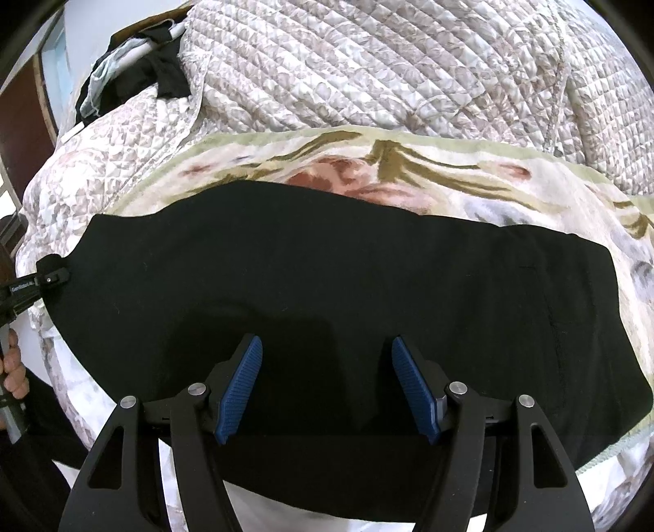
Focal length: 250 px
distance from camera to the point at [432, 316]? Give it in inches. It's about 5.2 inches away.
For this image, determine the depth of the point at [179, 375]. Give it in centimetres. Looks like 11.0 centimetres.
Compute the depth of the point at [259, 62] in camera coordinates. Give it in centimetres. The camera is 37.4 centimetres from the point at [259, 62].
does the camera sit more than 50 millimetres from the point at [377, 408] Yes.
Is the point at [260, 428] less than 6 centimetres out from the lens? No.
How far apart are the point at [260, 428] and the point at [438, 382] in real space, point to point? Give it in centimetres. Somewhere around 8.1 centimetres.
